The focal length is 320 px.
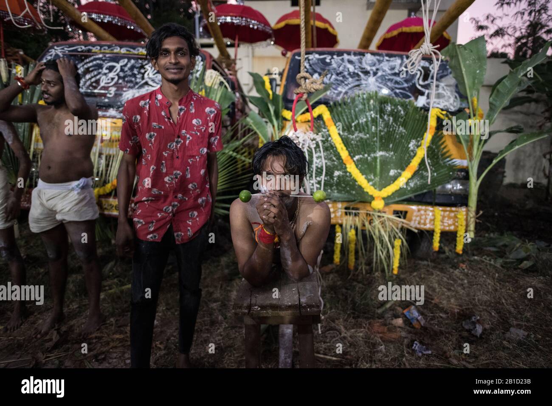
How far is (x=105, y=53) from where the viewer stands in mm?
3588

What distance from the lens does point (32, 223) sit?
7.59ft

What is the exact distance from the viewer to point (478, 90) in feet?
10.6

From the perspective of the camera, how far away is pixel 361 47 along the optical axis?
13.8 ft

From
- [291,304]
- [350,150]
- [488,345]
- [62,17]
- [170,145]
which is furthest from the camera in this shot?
[62,17]

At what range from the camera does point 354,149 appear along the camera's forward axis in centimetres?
282

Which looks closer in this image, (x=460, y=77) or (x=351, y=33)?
(x=460, y=77)

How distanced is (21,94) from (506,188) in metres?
7.89

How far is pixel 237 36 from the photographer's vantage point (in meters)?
6.41

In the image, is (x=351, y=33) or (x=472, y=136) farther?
(x=351, y=33)

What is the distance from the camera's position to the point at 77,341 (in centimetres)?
229

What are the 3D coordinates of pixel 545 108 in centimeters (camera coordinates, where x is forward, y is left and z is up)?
(616, -520, 183)

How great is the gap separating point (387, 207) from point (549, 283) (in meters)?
1.55

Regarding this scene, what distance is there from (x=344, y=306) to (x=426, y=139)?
4.83ft

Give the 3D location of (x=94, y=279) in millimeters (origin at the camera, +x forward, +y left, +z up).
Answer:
(2398, 1361, -576)

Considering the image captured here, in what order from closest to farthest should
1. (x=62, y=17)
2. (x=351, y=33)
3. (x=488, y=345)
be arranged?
(x=488, y=345) → (x=62, y=17) → (x=351, y=33)

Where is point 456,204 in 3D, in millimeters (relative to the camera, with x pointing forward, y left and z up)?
(2998, -1697, -18)

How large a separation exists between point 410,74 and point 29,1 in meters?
4.64

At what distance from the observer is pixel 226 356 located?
217 centimetres

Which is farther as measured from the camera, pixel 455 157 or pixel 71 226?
pixel 455 157

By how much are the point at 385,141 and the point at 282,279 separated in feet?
6.06

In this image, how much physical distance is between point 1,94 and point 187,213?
4.79ft

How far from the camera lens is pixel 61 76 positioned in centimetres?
212
